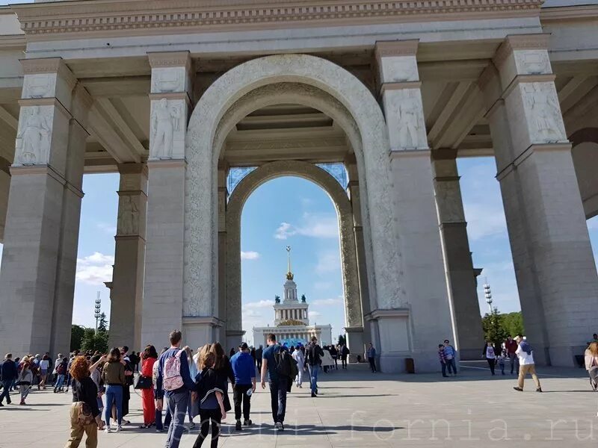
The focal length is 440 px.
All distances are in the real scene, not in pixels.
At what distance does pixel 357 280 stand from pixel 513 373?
13327mm

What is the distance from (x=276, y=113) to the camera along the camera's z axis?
2725 centimetres

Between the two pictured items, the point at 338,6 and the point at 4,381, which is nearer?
the point at 4,381

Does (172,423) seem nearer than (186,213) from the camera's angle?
Yes

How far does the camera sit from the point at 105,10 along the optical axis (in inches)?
778

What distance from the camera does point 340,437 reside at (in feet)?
20.8

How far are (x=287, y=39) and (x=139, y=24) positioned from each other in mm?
6670

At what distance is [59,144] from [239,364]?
1621 centimetres

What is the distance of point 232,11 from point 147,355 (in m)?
16.8

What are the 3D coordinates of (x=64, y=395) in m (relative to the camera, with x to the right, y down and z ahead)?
(-7.71, 5.64, 14.56)

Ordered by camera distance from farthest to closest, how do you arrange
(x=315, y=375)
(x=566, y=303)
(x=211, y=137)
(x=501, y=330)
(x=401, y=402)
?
(x=501, y=330), (x=211, y=137), (x=566, y=303), (x=315, y=375), (x=401, y=402)

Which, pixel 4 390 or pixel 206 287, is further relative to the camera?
pixel 206 287

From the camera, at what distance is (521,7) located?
64.5 feet

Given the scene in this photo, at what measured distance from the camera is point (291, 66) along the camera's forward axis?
20234 mm

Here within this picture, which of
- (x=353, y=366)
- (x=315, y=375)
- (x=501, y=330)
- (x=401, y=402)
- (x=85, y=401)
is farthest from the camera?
(x=501, y=330)

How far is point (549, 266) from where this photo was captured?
17359 millimetres

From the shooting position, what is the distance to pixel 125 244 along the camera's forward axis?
2777 cm

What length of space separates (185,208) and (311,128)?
12902 mm

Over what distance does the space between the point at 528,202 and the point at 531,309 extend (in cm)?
453

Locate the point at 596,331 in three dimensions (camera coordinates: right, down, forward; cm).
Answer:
(1092, 394, 1627)

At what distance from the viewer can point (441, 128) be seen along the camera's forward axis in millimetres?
27922

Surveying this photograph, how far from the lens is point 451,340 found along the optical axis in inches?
638

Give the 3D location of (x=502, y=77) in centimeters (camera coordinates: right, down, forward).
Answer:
(938, -677, 2039)
